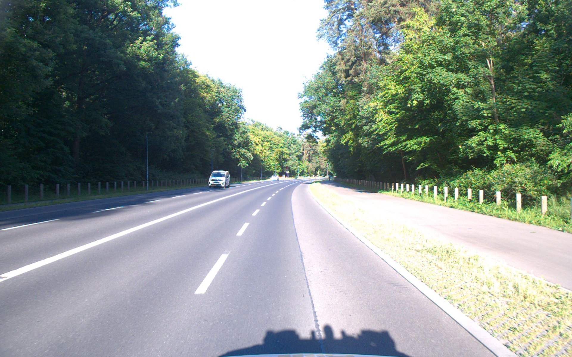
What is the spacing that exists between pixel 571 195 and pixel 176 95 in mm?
35949

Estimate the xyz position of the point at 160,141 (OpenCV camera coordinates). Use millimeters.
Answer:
(-13618, -3377, 50243)

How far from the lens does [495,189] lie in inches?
781

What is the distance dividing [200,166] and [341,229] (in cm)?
6608

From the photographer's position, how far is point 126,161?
49.6 metres

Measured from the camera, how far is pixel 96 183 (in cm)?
4110

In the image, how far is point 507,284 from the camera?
265 inches

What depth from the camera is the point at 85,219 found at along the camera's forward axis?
15079mm

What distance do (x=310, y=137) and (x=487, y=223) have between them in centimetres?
5826

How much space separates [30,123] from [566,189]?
3096 cm

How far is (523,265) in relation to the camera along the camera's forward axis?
8.22m

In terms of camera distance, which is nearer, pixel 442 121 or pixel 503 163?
pixel 503 163

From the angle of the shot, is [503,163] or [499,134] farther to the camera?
[499,134]

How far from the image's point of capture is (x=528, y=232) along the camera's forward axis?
42.2ft

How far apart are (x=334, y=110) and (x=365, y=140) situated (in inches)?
503

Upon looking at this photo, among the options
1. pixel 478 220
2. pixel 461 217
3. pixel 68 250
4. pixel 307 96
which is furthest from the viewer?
pixel 307 96

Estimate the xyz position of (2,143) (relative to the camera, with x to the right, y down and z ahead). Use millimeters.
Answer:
(-16249, -1736, 27126)

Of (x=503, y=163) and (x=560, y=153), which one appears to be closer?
(x=560, y=153)

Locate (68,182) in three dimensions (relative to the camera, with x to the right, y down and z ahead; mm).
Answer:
(-15603, 479, 33784)

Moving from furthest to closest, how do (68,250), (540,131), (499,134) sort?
(499,134) > (540,131) > (68,250)

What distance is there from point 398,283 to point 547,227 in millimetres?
8974

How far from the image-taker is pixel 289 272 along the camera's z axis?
761 cm

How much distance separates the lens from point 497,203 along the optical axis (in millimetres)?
18467
